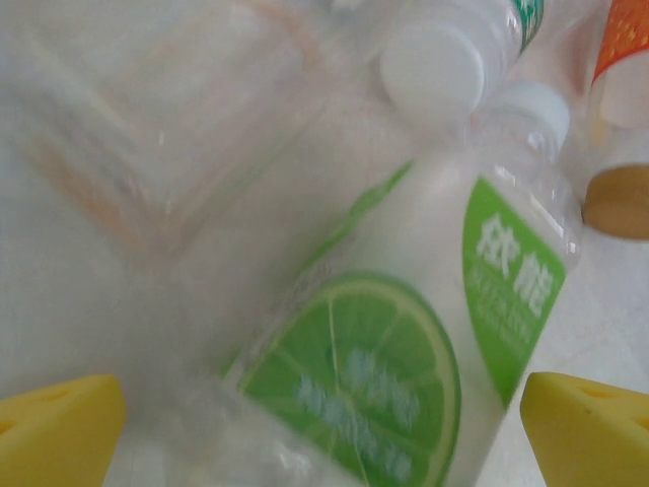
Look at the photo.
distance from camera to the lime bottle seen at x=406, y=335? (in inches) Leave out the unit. 3.0
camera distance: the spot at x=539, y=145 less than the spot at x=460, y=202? No.
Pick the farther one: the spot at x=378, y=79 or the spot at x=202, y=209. spot at x=378, y=79
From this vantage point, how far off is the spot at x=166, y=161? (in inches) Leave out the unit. 4.7
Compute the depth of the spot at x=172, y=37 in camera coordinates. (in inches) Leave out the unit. 5.0
